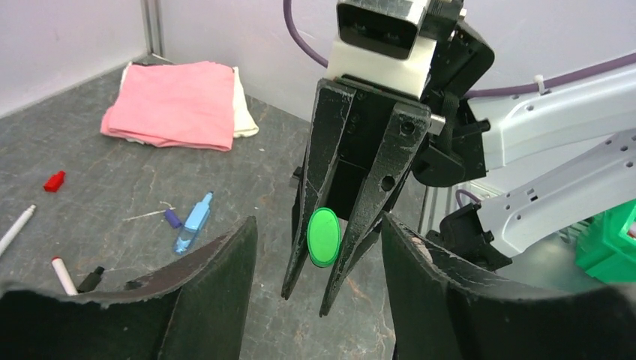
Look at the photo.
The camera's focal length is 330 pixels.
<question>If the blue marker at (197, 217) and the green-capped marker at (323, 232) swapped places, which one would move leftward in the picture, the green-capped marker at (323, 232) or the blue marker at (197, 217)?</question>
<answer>the green-capped marker</answer>
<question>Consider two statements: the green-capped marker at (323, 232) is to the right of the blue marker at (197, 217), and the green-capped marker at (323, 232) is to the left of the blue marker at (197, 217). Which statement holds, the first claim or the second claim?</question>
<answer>the first claim</answer>
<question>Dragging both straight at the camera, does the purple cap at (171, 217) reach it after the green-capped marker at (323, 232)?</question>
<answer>yes</answer>
